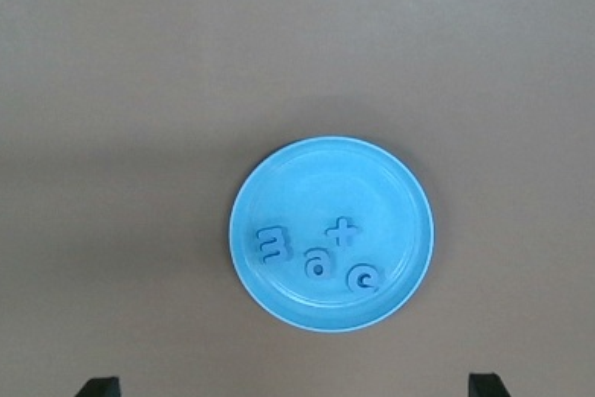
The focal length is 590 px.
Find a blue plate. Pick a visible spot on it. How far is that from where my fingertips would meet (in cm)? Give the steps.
Where the fingertips would meet: at (294, 385), depth ≈ 16.4 cm
Blue plate: at (332, 228), depth ≈ 58.6 cm
Ahead = object depth - fingertip depth = 58.6 - 16.4 = 42.2 cm
Right of the fingertips ≈ 1.0 cm
Down from the fingertips ≈ -0.3 cm
Total distance = sqrt(ahead^2 + right^2 + down^2) = sqrt(42.2^2 + 1.0^2 + (-0.3)^2) = 42.2 cm
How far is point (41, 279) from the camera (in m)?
0.60
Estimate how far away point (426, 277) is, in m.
0.60
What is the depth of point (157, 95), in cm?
56.4
